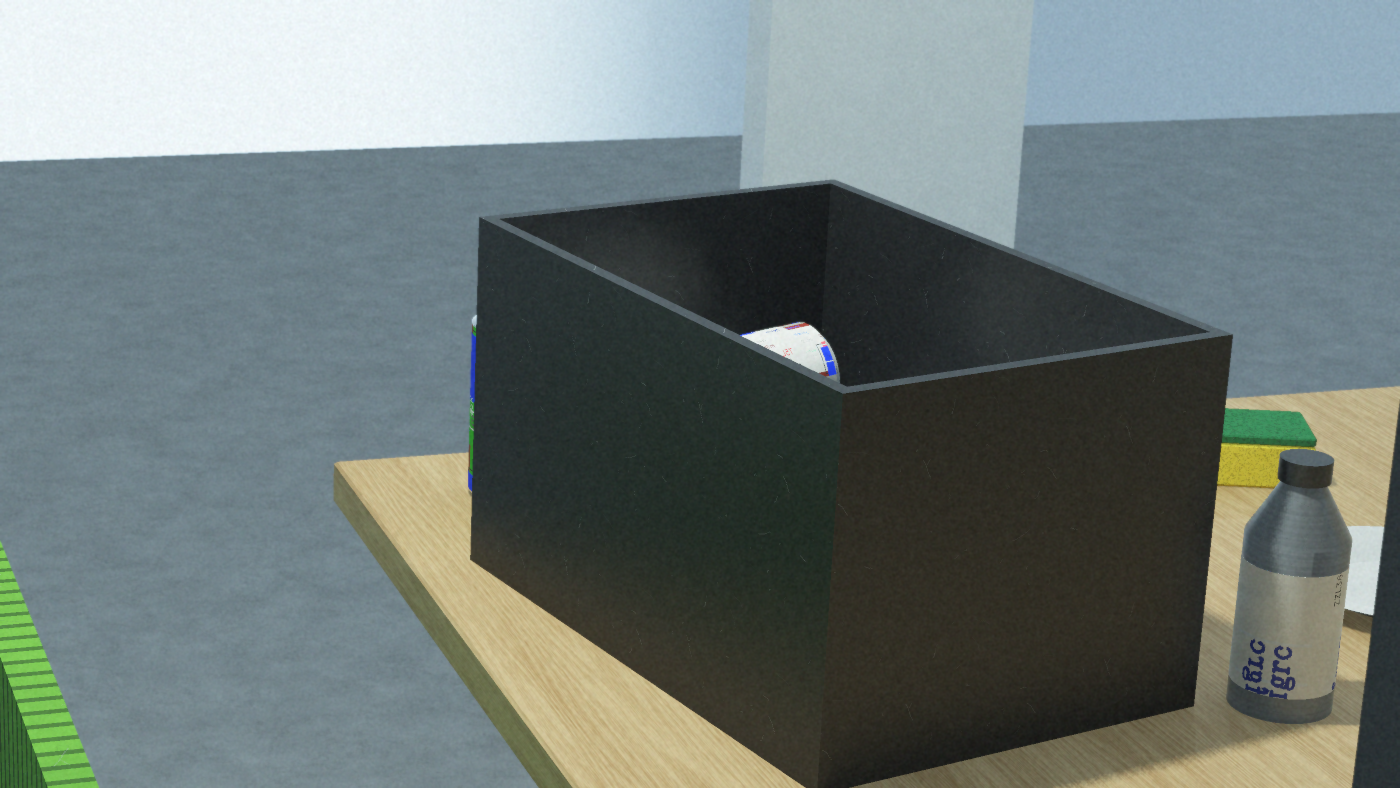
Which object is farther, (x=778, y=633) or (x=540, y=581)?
(x=540, y=581)

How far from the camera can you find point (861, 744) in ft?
5.157

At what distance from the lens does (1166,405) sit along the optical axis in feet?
5.324

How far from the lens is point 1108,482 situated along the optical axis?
1615 millimetres

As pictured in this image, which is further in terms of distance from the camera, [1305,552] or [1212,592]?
[1212,592]

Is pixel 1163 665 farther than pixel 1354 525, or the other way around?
pixel 1354 525

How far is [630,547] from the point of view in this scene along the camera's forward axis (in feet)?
5.568

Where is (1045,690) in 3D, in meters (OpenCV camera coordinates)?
(0.188, 0.161, 1.634)

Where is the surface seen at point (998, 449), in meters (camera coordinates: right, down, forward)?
(0.156, 0.029, 1.566)

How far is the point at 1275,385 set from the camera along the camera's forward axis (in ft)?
16.879

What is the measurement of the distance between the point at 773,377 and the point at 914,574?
12.6 centimetres

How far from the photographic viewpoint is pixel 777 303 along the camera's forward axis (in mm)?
1930

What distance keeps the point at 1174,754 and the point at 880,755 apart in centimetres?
17.3

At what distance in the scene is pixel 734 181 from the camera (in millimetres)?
6379

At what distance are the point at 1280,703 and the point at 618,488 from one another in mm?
390

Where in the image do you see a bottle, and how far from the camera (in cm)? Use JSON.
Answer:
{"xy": [1291, 597], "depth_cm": 166.1}

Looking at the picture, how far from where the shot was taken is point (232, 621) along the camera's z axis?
3.913 m

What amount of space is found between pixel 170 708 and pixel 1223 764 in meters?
2.223
